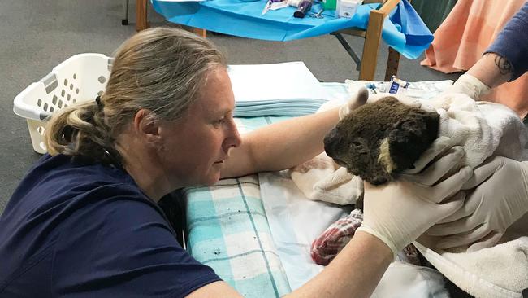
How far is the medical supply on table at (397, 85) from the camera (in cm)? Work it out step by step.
Edge pixels: (389, 84), (409, 84)
True size ~ 6.9 cm
Apparent size = 409 - 389 = 20 px
Focal length ~ 510 px
Depth = focal length * true size / apparent size = 510 * 6.9 / 20 = 175.9 cm
